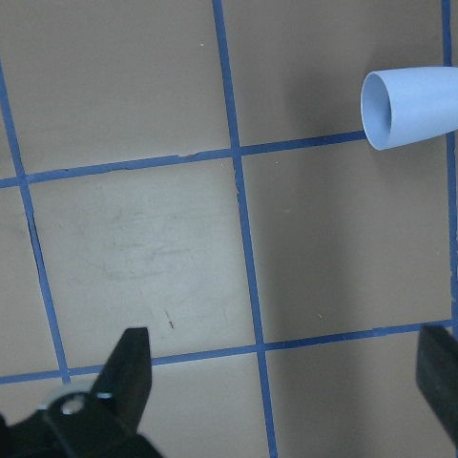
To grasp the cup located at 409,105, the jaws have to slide right.
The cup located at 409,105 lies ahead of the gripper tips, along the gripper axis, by 284 millimetres.
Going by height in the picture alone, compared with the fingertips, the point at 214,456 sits lower.
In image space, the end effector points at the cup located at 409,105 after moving up.
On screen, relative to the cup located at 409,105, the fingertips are lower.
